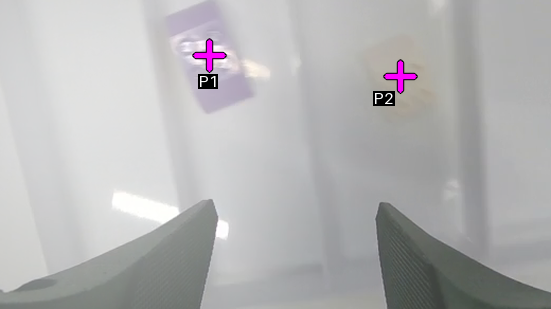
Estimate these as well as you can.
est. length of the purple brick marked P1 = 6.0 centimeters
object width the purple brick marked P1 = 3.4 centimeters
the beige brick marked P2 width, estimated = 3.4 centimeters
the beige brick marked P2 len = 5.0 centimeters
